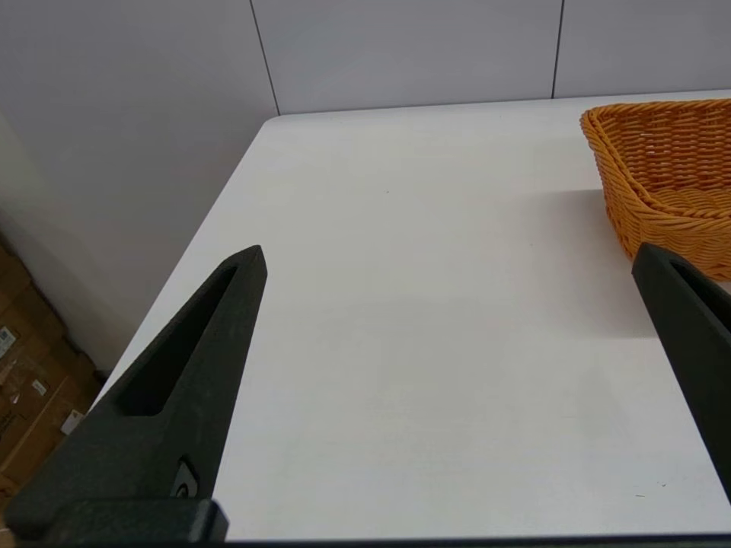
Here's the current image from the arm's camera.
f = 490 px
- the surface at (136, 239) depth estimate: 97.2 centimetres
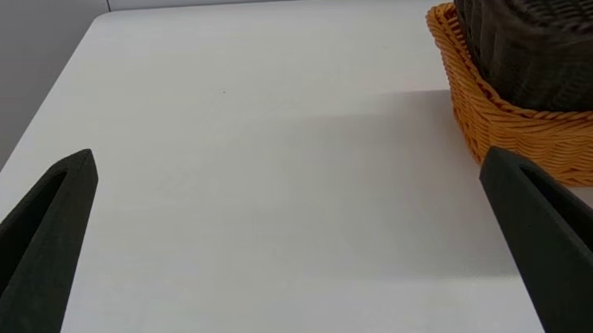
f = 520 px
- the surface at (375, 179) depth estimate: 42.8 centimetres
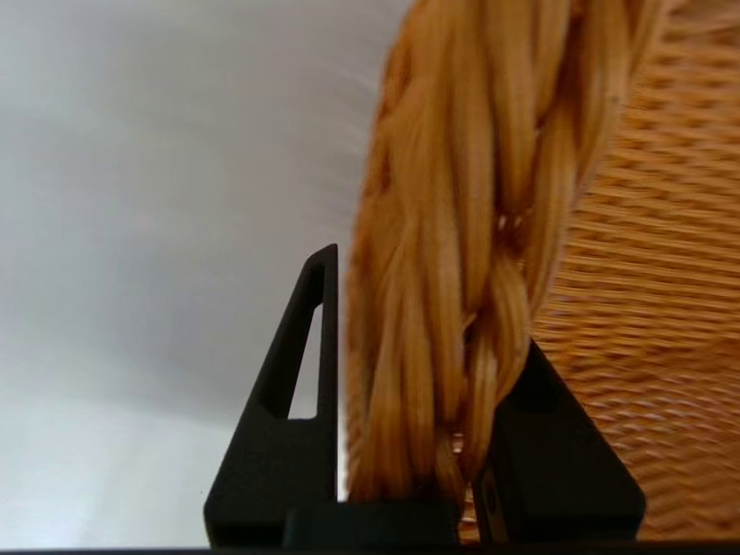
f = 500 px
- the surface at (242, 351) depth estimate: 19.3 centimetres
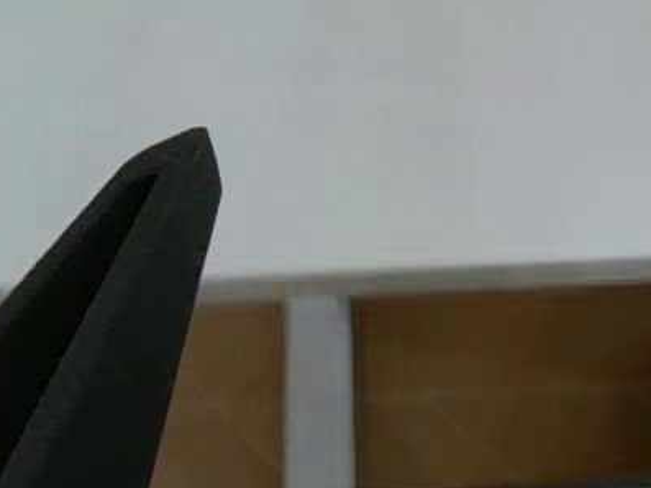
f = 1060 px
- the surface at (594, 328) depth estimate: 95.6 centimetres
